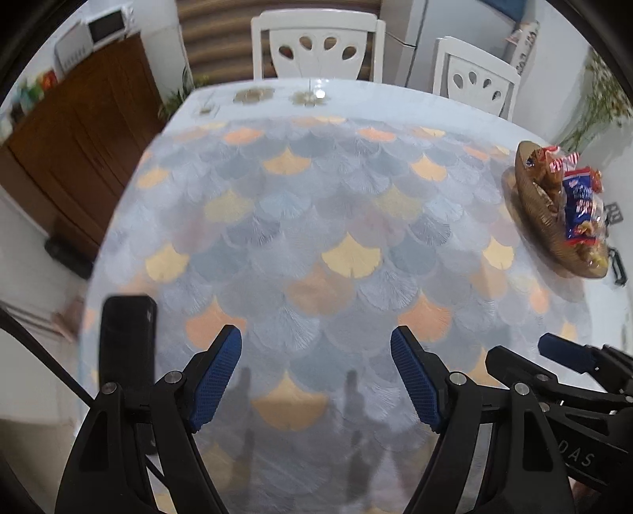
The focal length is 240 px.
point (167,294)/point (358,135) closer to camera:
point (167,294)
